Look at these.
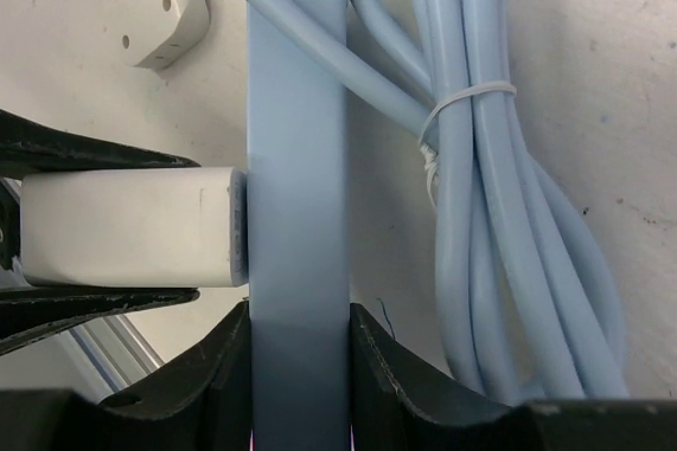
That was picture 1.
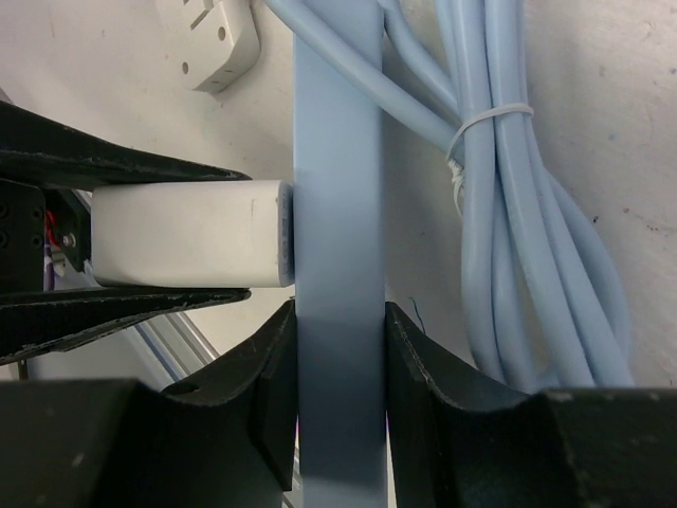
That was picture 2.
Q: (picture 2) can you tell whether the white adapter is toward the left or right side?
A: Left
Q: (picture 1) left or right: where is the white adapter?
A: Left
